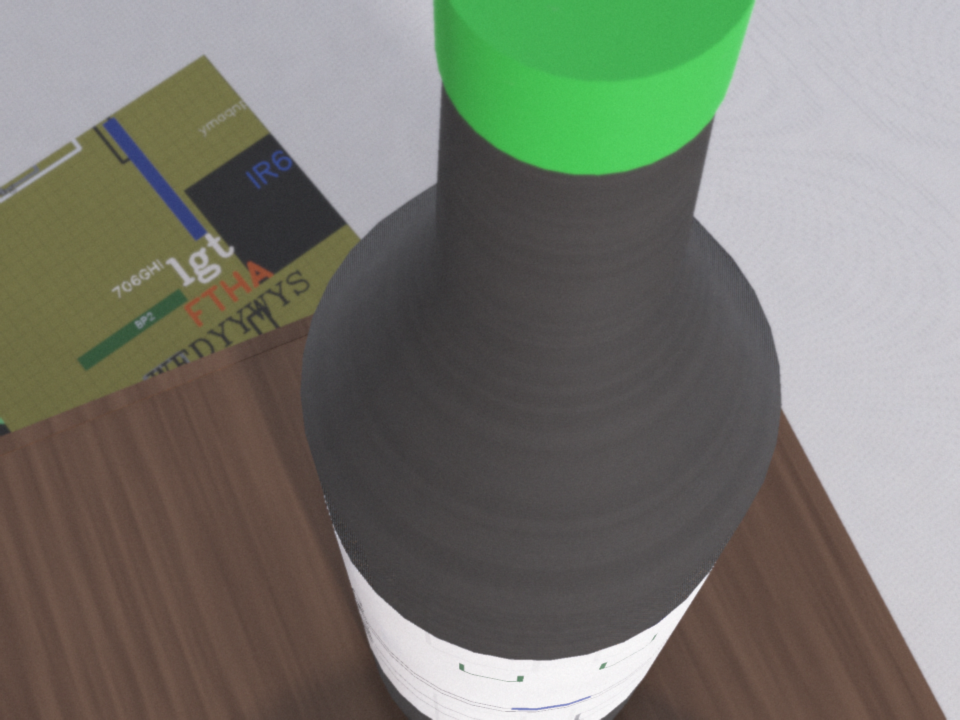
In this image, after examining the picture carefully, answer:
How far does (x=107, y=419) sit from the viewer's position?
44.0cm

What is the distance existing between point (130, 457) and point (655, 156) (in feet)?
1.023

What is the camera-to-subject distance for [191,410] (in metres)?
0.441

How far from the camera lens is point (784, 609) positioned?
0.423 metres

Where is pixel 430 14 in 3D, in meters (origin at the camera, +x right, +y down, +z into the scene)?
(-0.070, -0.491, 2.223)

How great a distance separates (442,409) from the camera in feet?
0.683

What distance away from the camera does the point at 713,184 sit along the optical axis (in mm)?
2131

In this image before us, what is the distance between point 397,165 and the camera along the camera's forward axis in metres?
2.137

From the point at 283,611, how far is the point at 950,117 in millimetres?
1929

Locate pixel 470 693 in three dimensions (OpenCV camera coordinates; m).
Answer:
(-0.002, 0.066, 0.310)

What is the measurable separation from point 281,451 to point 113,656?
0.233 feet

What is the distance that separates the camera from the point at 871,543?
195.4 centimetres

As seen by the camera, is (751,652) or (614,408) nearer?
(614,408)

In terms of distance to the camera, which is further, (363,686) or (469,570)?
(363,686)

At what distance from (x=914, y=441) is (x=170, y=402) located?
1.690 metres

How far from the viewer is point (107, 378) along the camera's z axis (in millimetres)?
1090

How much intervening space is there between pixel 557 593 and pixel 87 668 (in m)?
0.224

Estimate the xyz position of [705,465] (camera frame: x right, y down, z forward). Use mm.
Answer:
(32, 15, 223)

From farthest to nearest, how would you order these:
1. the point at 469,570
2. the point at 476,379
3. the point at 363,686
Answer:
the point at 363,686, the point at 469,570, the point at 476,379

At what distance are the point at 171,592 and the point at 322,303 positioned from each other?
19.8cm

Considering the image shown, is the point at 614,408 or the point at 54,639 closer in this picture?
the point at 614,408

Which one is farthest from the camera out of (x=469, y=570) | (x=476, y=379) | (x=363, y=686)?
(x=363, y=686)

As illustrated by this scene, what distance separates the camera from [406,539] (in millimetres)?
230
